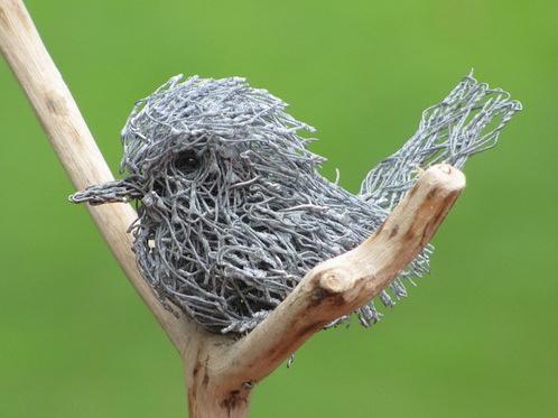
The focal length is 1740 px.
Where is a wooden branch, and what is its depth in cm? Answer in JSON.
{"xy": [343, 281], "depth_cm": 48.5}
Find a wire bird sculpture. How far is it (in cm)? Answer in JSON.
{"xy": [266, 193], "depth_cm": 53.6}
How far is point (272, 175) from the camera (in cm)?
54.0
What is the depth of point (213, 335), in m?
0.555
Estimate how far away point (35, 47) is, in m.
0.612
